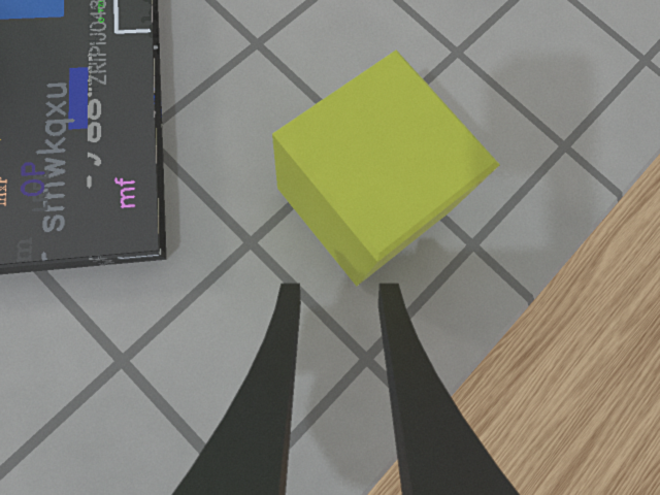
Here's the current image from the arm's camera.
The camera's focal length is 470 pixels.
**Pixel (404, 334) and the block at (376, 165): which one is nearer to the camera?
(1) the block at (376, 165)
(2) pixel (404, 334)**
(2)

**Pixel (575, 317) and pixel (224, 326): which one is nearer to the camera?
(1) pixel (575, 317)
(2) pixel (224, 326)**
(2)

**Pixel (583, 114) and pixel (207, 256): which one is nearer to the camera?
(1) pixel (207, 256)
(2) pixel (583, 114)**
(1)

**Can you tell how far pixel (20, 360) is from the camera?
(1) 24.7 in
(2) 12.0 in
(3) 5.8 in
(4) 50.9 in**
(3)

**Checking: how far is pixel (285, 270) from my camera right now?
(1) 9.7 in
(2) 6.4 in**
(2)

